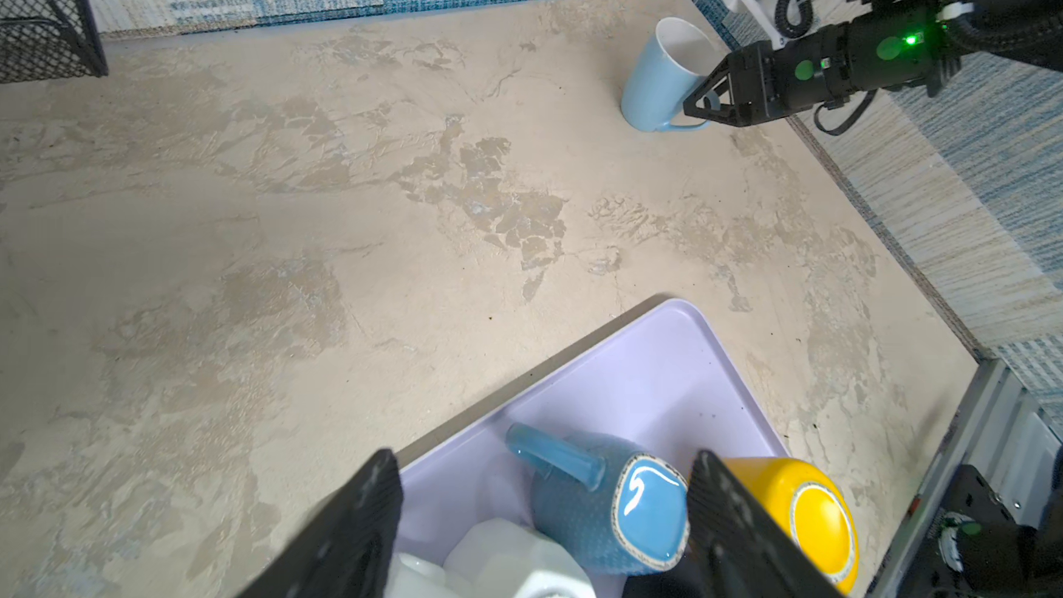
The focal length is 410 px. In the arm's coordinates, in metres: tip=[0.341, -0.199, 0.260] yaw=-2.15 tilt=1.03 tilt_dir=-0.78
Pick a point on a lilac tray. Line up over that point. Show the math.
Lilac tray: at (651, 369)
Going straight down, the gripper lands at: (446, 490)
Gap right in the picture ~ 0.175 m
Gap up in the picture ~ 0.093 m
Picture right, in the arm's axes = (cos(yaw), sin(yaw)) = (cos(-2.15), sin(-2.15)) = (-0.547, -0.837)
Picture up, in the arm's axes = (-sin(yaw), cos(yaw)) = (0.837, -0.547)
Move = gap right * picture right + gap up * picture up = 0.175 * (-0.547, -0.837) + 0.093 * (0.837, -0.547) = (-0.018, -0.197) m
Goal = tip + move = (0.341, -0.199) + (-0.018, -0.197) = (0.323, -0.396) m
Distance to move = sqrt((-0.018)**2 + (-0.197)**2) = 0.198 m
Lined up to begin with (within 0.02 m)? 0.198 >= 0.02, so no
